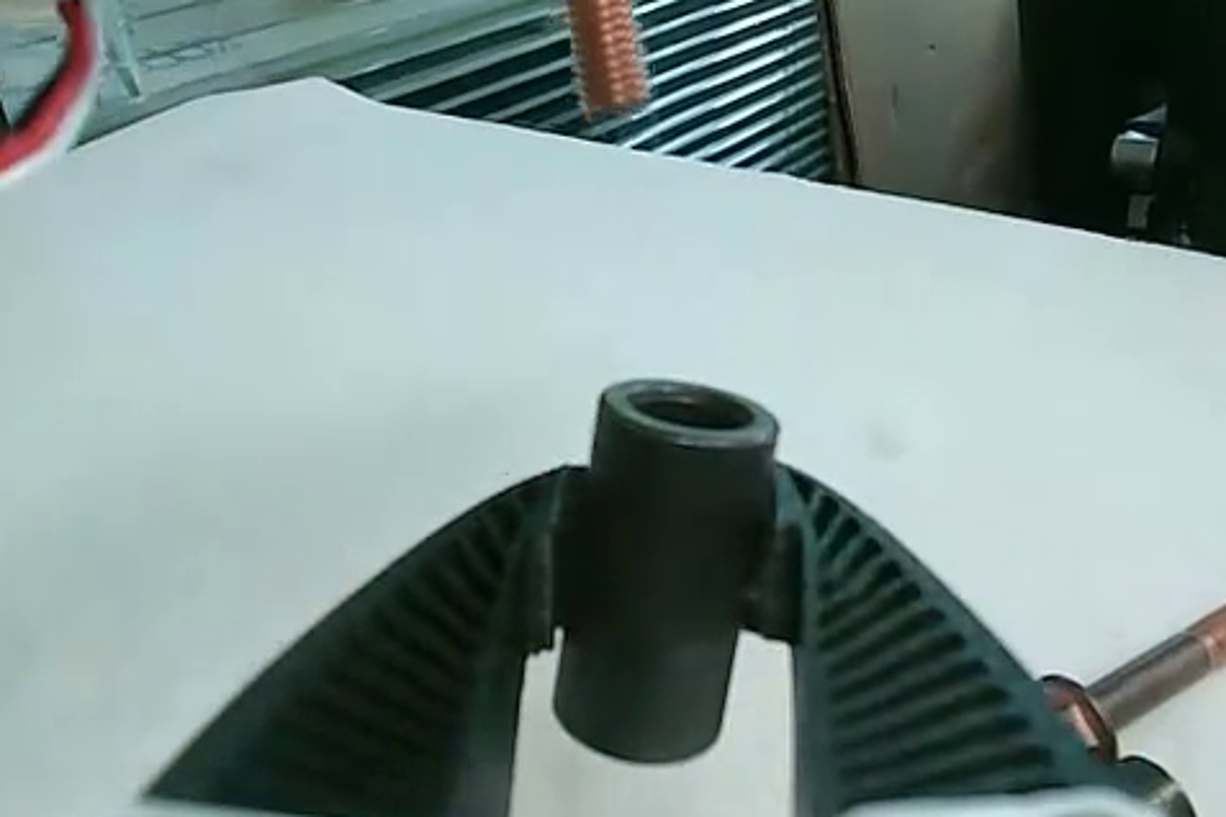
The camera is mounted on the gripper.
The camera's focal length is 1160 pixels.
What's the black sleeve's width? 0.8 in
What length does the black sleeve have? 1.6 in
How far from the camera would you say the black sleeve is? 4.7 in
